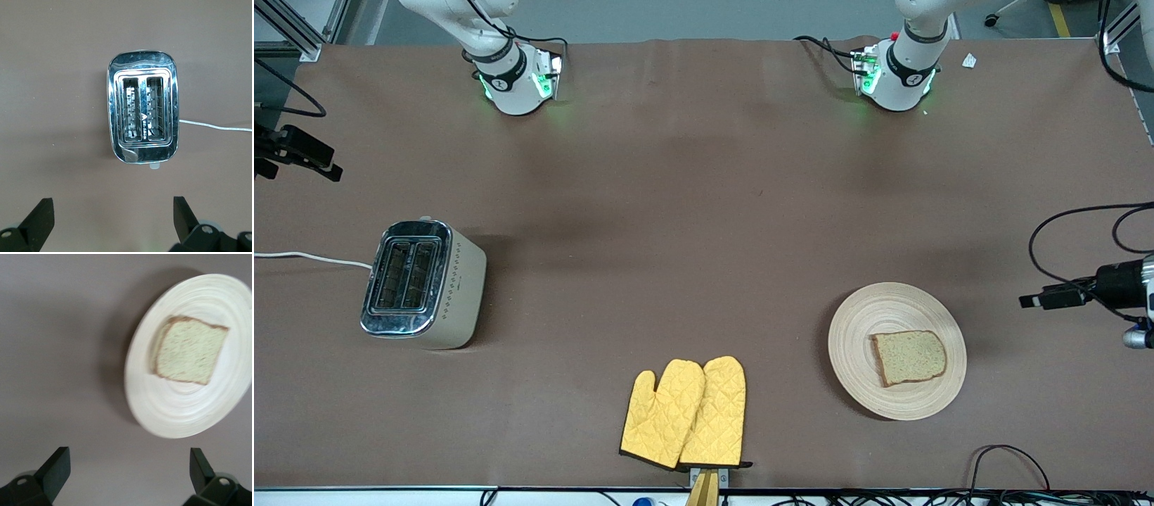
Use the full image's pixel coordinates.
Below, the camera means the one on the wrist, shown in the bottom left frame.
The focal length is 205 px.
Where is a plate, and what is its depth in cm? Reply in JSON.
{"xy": [235, 375], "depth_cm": 45.1}
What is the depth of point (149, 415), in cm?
37.6
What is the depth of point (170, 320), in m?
0.317
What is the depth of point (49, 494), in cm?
12.2
